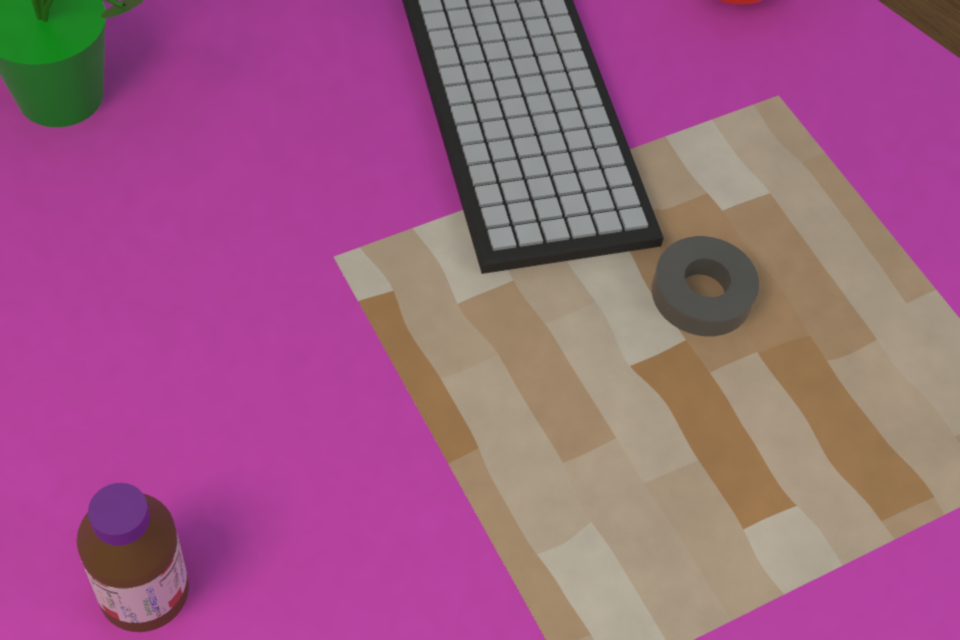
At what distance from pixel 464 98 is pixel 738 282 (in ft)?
0.80

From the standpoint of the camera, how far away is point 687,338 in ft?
3.09

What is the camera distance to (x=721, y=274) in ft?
3.16

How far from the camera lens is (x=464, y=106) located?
3.347ft

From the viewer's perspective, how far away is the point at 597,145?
1010 mm

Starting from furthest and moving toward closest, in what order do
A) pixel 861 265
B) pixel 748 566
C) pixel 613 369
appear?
pixel 861 265
pixel 613 369
pixel 748 566

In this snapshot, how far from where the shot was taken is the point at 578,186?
98.7 centimetres

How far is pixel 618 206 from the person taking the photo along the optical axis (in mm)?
980

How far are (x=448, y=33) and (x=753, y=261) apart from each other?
28.9 cm

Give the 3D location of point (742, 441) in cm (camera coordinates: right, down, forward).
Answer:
(16.9, 7.8, 90.2)

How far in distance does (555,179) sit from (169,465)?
0.33m

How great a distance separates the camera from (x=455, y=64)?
104.4 centimetres

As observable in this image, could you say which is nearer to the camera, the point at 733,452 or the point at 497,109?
the point at 733,452

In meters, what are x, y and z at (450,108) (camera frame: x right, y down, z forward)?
(-0.022, -0.154, 1.022)

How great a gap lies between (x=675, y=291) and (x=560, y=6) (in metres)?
0.28

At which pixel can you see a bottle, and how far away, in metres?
(133, 558), 0.737 metres

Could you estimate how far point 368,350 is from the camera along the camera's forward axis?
0.92m
